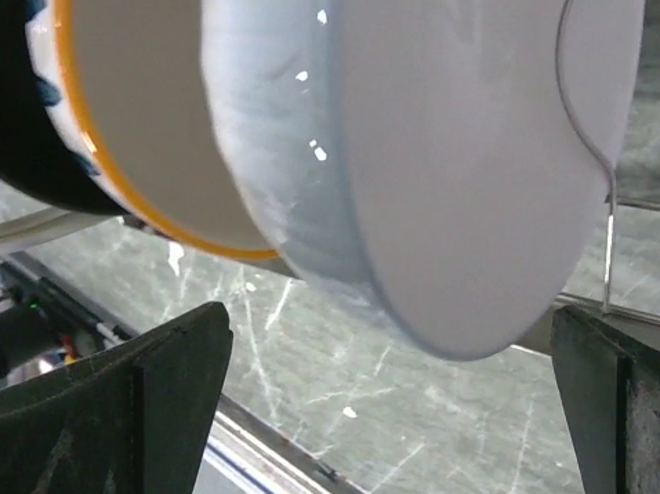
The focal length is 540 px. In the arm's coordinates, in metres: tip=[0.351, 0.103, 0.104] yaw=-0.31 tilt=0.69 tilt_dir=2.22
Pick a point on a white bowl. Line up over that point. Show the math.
White bowl: pixel (94, 4)
Going straight down, the gripper lands at: (537, 195)
Offset right in the picture ≈ -0.052 m
Offset up in the picture ≈ 0.078 m
Picture right, in the arm's axes = (cos(yaw), sin(yaw)) = (cos(-0.31), sin(-0.31)) = (0.952, -0.305)
Picture up, in the arm's axes = (-sin(yaw), cos(yaw)) = (0.305, 0.952)
Move = offset right × picture right + offset up × picture up = -0.052 × (0.952, -0.305) + 0.078 × (0.305, 0.952) = (-0.026, 0.090) m
Goal = tip + move = (0.351, 0.103) + (-0.026, 0.090) = (0.325, 0.193) m
Distance to move = √((-0.026)² + 0.090²) = 0.094 m
Lined up already (within 0.02 m)? 0.094 ≥ 0.02, so no
